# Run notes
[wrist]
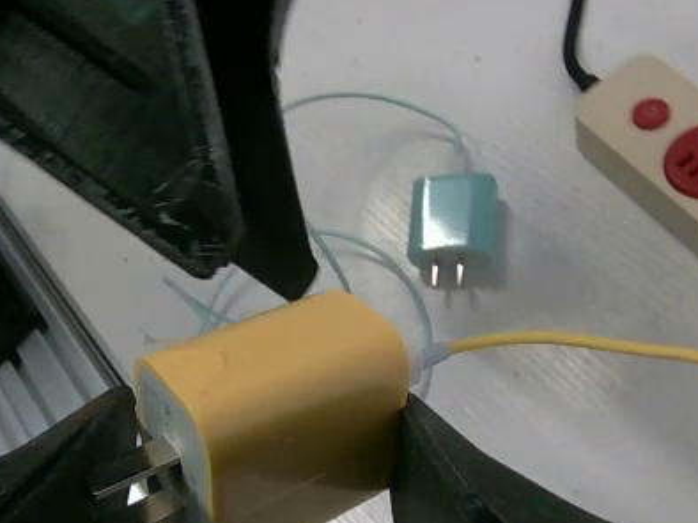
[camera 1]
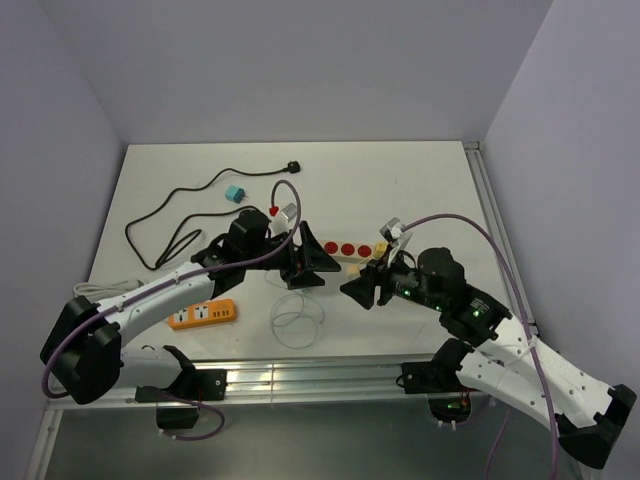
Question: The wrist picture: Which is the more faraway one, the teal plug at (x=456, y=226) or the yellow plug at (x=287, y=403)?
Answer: The teal plug.

